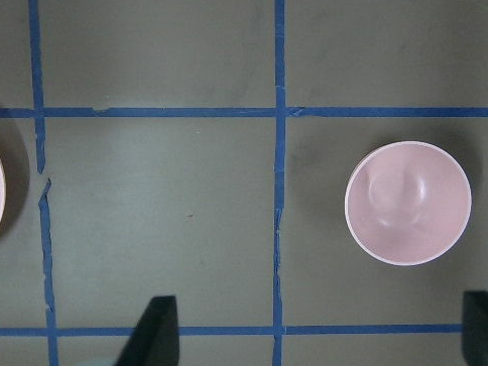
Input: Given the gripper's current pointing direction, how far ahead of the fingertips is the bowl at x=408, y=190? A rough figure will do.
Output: The bowl at x=408, y=190: 33 centimetres.
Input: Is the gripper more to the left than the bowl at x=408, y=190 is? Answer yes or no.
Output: yes
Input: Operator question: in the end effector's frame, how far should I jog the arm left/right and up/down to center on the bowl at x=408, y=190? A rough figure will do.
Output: It's 12 centimetres right and 3 centimetres down in the gripper's frame.
